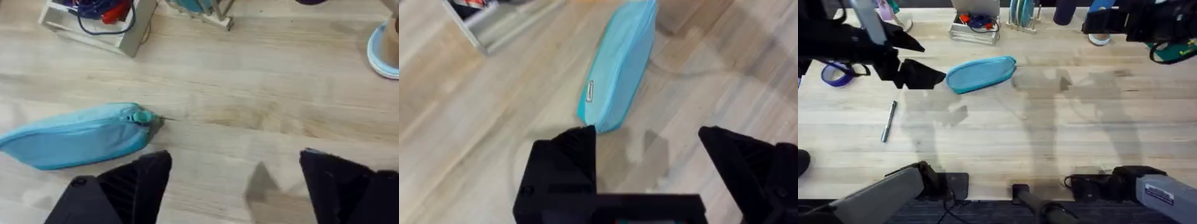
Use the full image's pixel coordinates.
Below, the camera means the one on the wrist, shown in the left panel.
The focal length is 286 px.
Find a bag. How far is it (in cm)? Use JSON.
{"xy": [73, 136], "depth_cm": 39.7}
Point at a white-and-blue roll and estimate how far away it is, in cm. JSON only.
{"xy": [377, 59], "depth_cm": 38.1}
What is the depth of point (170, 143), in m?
0.45
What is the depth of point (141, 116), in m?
0.41
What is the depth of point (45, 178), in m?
0.49
